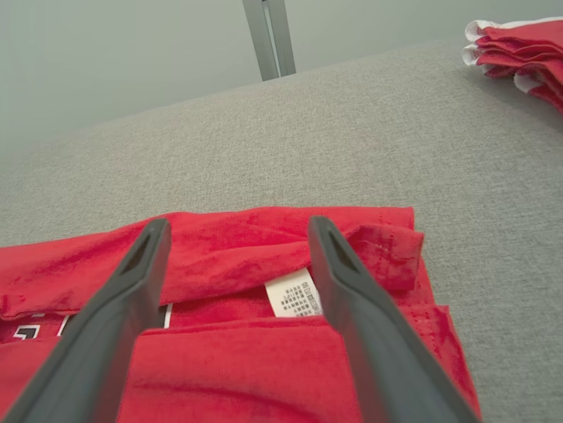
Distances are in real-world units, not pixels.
So how far is the spot at pixel (385, 46) from the spot at pixel (356, 216)?
0.622 metres
What's the z-distance of the spot at pixel (385, 46) from the camera?
0.710 metres
The spot at pixel (521, 84) or the spot at pixel (330, 381): which one is nearer the camera?
the spot at pixel (330, 381)
What's the depth to the spot at pixel (419, 175)?
0.249 metres
Distance of the spot at pixel (9, 208) from the lens?
0.329 metres
Estimate the camera's range to the spot at pixel (213, 387).
0.163 metres
